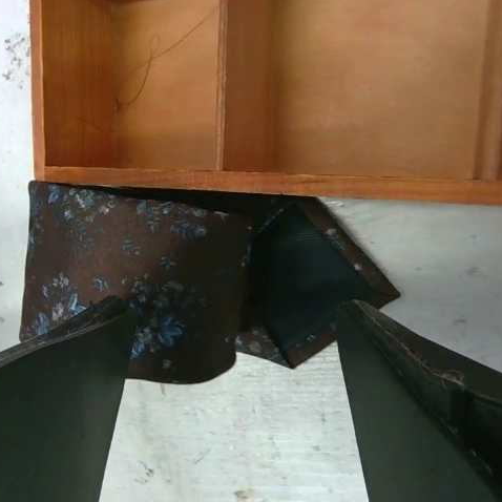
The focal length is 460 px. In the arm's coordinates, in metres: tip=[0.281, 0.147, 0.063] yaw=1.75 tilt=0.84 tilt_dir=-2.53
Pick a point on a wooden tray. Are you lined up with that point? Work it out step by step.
Wooden tray: at (312, 97)
Spot straight below the gripper: (286, 277)
Gap right in the picture ≈ 0.009 m
Gap up in the picture ≈ 0.075 m
Picture right, in the arm's axes = (cos(yaw), sin(yaw)) = (cos(1.75), sin(1.75)) = (-0.178, 0.984)
Picture up, in the arm's axes = (-sin(yaw), cos(yaw)) = (-0.984, -0.178)
Move = gap right · picture right + gap up · picture up = 0.009 · (-0.178, 0.984) + 0.075 · (-0.984, -0.178) = (-0.075, -0.004) m
Target = tip + move = (0.281, 0.147) + (-0.075, -0.004) = (0.206, 0.143) m
Distance to move = √((-0.075)² + (-0.004)²) = 0.075 m
Lined up (within 0.02 m)? 0.075 ≥ 0.02, so no
